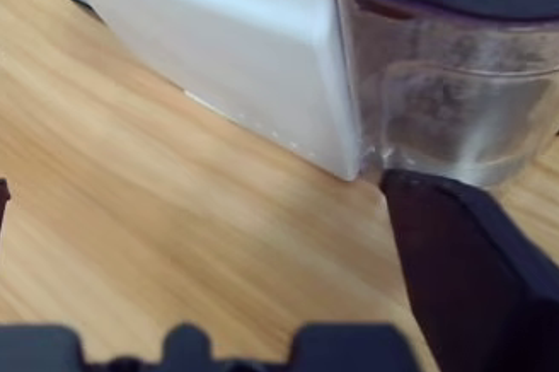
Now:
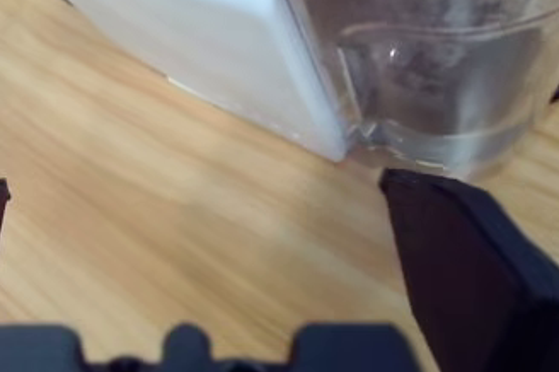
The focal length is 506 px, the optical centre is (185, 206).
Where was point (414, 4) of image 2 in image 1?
[466, 48]
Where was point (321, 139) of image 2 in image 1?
[339, 159]
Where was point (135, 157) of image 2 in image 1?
[149, 167]
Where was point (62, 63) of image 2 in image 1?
[78, 72]
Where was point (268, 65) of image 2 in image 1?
[303, 89]
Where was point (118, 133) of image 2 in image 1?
[133, 143]
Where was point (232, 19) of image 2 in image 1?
[279, 46]
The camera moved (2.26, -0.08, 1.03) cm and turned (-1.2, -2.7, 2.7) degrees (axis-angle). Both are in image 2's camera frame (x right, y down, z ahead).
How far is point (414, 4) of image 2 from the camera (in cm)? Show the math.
Same point in image 1: (466, 48)
Lens distortion: small
Without the rotation = (466, 48) rotated by (1.2, 2.7, -2.7) degrees = (492, 18)
Shift in x = 492 - 414 = 78 px
Pixels from centre = 492 - 185 = 307 px
Depth = (focal length * move right - pixels from centre * move ahead) / shift = (506 * 2.26 - 307 * 1.03) / 78 = (1143.56 - 316.21) / 78 = 827.35 / 78 = 10.6 cm
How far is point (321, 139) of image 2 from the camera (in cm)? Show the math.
Same point in image 1: (339, 159)
Lens distortion: small
Without the rotation = (339, 159) rotated by (1.2, 2.7, -2.7) degrees = (363, 140)
Shift in x = 363 - 321 = 42 px
Pixels from centre = 363 - 185 = 178 px
Depth = (focal length * move right - pixels from centre * move ahead) / shift = (506 * 2.26 - 178 * 1.03) / 42 = (1143.56 - 183.34) / 42 = 960.22 / 42 = 22.9 cm
